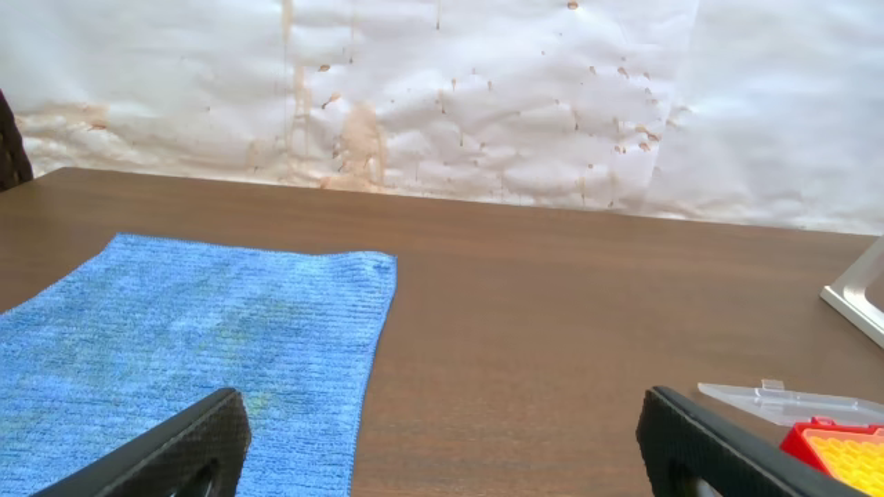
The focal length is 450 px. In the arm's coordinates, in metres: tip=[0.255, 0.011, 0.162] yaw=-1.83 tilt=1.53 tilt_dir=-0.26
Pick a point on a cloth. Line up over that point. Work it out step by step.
Cloth: at (180, 344)
Spot straight below the gripper: below the image
Gap right in the image ≈ -0.193 m
Gap up in the image ≈ 0.185 m
Image right, in the arm's axes = (cos(yaw), sin(yaw)) = (cos(-1.83), sin(-1.83)) = (-0.256, -0.967)
Image up, in the arm's axes = (-sin(yaw), cos(yaw)) = (0.967, -0.256)
Move = gap right * image right + gap up * image up = -0.193 * (-0.256, -0.967) + 0.185 * (0.967, -0.256) = (0.228, 0.139) m
Target = tip + move = (0.255, 0.011) + (0.228, 0.139) = (0.483, 0.150) m
Distance to move = sqrt(0.228^2 + 0.139^2) = 0.267 m
Lined up before the move (within 0.02 m)? 0.267 >= 0.02, so no
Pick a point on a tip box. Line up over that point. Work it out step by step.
Tip box: at (829, 442)
Spot straight below the gripper: below the image
Gap right in the image ≈ 0.217 m
Gap up in the image ≈ 0.104 m
Image right, in the arm's axes = (cos(yaw), sin(yaw)) = (cos(-1.83), sin(-1.83)) = (-0.256, -0.967)
Image up, in the arm's axes = (-sin(yaw), cos(yaw)) = (0.967, -0.256)
Move = gap right * image right + gap up * image up = 0.217 * (-0.256, -0.967) + 0.104 * (0.967, -0.256) = (0.045, -0.236) m
Target = tip + move = (0.255, 0.011) + (0.045, -0.236) = (0.300, -0.225) m
Distance to move = sqrt(0.045^2 + (-0.236)^2) = 0.240 m
Lined up before the move (within 0.02 m)? 0.240 >= 0.02, so no
